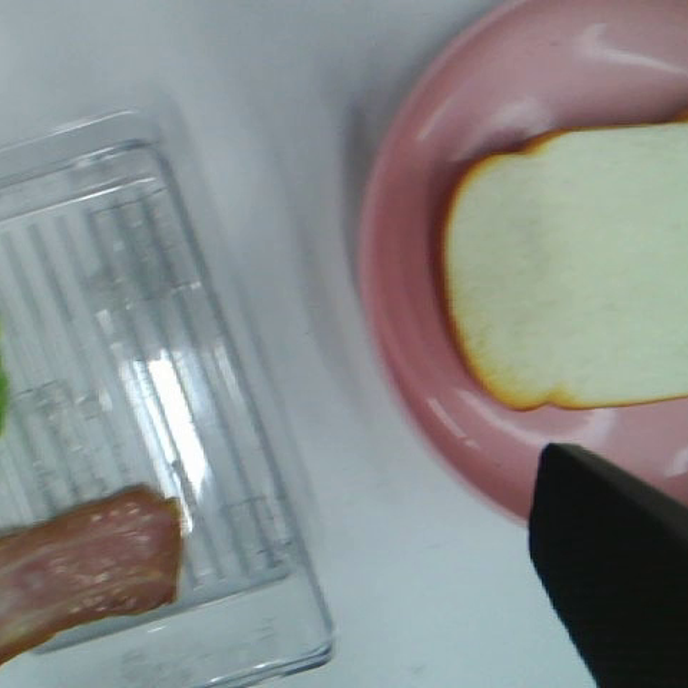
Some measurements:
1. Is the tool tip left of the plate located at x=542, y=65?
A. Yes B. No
A
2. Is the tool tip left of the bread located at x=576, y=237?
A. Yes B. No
A
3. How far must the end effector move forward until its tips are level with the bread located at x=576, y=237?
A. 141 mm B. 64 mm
A
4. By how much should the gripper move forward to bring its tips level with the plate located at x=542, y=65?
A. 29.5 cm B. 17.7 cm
B
